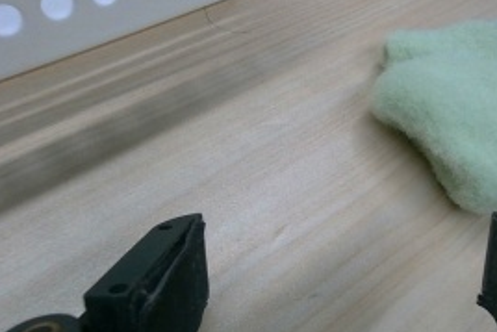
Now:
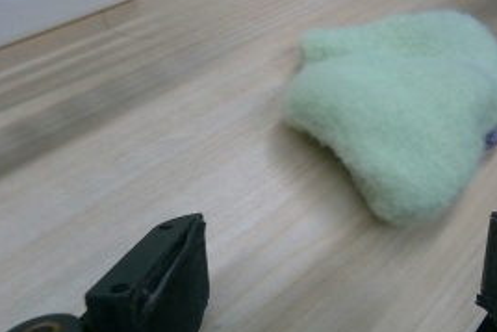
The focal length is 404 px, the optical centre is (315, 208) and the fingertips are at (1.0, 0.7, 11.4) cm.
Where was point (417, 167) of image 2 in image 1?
out of view
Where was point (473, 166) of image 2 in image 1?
out of view
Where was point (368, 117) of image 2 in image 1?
[455, 112]
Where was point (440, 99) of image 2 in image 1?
out of view
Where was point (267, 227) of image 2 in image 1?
[357, 209]
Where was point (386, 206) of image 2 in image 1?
[471, 195]
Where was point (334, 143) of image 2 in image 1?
[424, 135]
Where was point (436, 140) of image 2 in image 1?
out of view
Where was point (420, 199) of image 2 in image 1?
out of view
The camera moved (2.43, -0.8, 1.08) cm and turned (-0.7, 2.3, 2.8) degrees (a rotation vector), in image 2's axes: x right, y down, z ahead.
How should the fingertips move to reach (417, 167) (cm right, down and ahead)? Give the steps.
Same point in image 1: out of view, so can't triangulate
Depth: about 12.8 cm
Right of the camera = (x - centre x) * depth / focal length = (417 - 315) * 12.8 / 404 = 3.2 cm
Down from the camera = (y - centre y) * depth / focal length = (167 - 208) * 12.8 / 404 = -1.3 cm
Offset = (right, down, depth) - fingertips = (3.2, -1.3, 12.8) - (1.0, 0.7, 11.4) = (2.2, -2.0, 1.4) cm
Would the fingertips close on that exact spot? no
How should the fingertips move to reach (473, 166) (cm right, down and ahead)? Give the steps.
Same point in image 1: out of view, so can't triangulate
Depth: about 14.1 cm
Right of the camera = (x - centre x) * depth / focal length = (473 - 315) * 14.1 / 404 = 5.5 cm
Down from the camera = (y - centre y) * depth / focal length = (166 - 208) * 14.1 / 404 = -1.5 cm
Offset = (right, down, depth) - fingertips = (5.5, -1.5, 14.1) - (1.0, 0.7, 11.4) = (4.5, -2.2, 2.7) cm
Would the fingertips close on that exact spot? no
